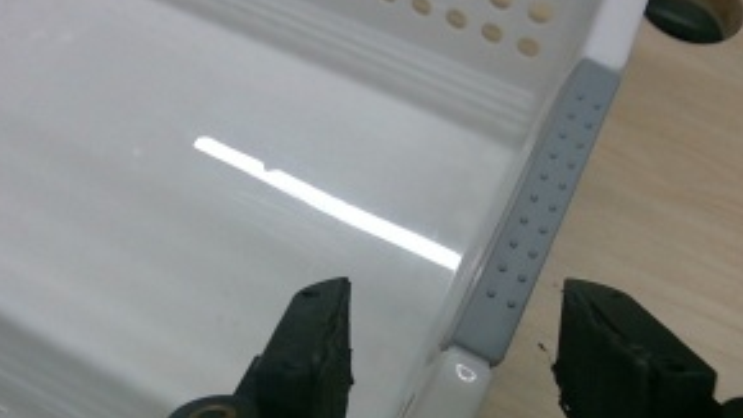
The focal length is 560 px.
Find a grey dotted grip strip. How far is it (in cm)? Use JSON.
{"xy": [531, 221], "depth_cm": 11.7}
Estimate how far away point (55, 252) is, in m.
0.200
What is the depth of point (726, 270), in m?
0.205
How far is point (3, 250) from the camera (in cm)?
19.9
